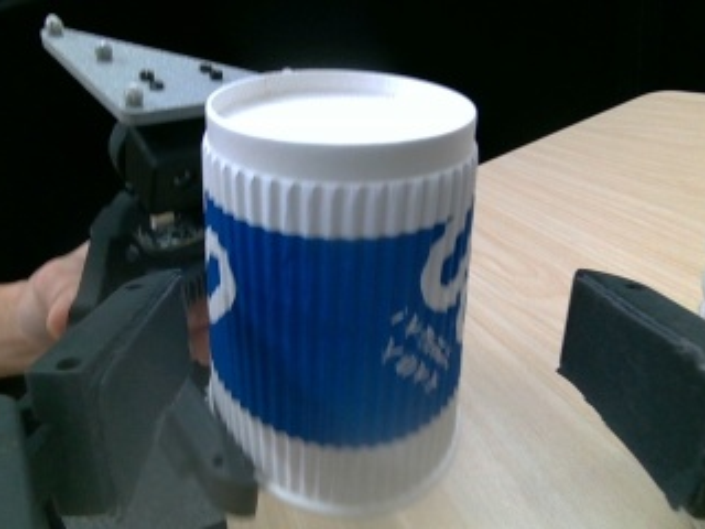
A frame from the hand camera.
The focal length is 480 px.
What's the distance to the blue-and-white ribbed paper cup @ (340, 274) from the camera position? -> Looks like 7.5 cm.
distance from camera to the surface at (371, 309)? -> Its depth is about 7.8 cm.
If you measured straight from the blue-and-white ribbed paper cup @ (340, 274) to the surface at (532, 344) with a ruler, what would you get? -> Best guess: 25.7 cm.
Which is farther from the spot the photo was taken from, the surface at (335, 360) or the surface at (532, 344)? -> The surface at (532, 344) is the more distant one.
